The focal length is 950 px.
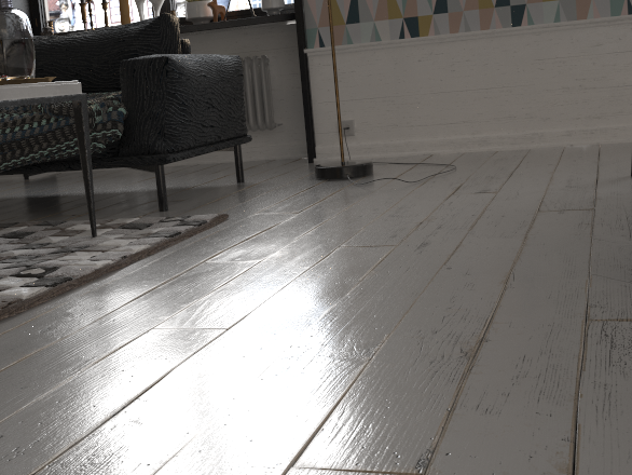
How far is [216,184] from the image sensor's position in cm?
438

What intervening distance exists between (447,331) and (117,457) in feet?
2.16

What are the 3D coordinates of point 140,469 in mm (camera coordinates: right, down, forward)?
(-214, 282, 1175)

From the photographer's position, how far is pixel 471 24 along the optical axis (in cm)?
473

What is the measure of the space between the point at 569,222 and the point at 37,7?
13.3ft

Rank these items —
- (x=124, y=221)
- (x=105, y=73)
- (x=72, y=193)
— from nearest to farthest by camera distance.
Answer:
(x=124, y=221), (x=105, y=73), (x=72, y=193)

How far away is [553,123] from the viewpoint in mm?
4704

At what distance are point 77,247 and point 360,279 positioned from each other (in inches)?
39.5

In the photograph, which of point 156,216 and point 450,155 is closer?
point 156,216

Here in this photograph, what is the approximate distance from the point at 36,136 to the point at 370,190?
4.24 ft

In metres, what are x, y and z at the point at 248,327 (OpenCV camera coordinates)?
(-0.13, 0.17, 1.80)

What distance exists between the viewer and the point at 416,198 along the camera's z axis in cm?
333

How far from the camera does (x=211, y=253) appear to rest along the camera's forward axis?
2.58m

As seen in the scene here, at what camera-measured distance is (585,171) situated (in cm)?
368

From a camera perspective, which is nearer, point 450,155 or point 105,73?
point 105,73

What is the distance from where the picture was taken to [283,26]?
5288 millimetres

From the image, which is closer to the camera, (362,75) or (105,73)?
(105,73)

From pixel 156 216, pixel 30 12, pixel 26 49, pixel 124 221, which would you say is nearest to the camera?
pixel 26 49

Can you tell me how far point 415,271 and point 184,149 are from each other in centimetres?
175

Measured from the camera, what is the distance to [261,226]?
3.01 meters

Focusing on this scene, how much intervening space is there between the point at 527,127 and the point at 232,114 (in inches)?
61.5

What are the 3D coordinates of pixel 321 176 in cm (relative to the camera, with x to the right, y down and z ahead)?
(2, -27, 414)

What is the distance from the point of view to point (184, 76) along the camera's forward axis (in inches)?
140
